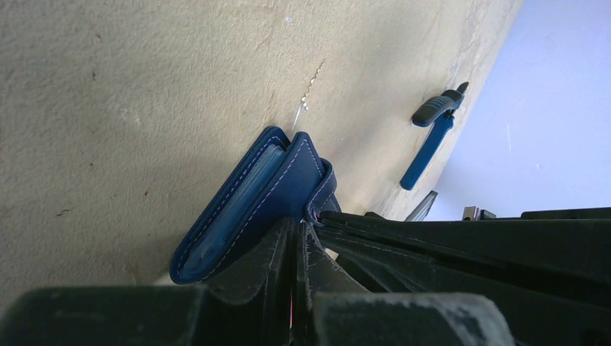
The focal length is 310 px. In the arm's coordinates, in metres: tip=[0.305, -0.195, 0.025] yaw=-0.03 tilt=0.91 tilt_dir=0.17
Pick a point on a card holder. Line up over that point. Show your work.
Card holder: pixel (281, 183)
Spot straight below the gripper: (263, 206)
Offset right in the image: about -0.002 m
Offset up in the image: about 0.024 m
Image right, in the arm's axes = (cos(yaw), sin(yaw)) = (cos(-0.03), sin(-0.03)) = (1.000, -0.030)
Image up, in the arm's axes = (-sin(yaw), cos(yaw)) = (0.030, 1.000)
Move = offset right * image right + offset up * image up = -0.002 * (1.000, -0.030) + 0.024 * (0.030, 1.000) = (-0.001, 0.024) m
New position = tip + move = (0.305, -0.195) + (-0.001, 0.024) = (0.304, -0.171) m
Distance to move = sqrt((-0.001)^2 + 0.024^2) = 0.024 m
Lined up before the move (within 0.02 m)? 0.024 >= 0.02, so no
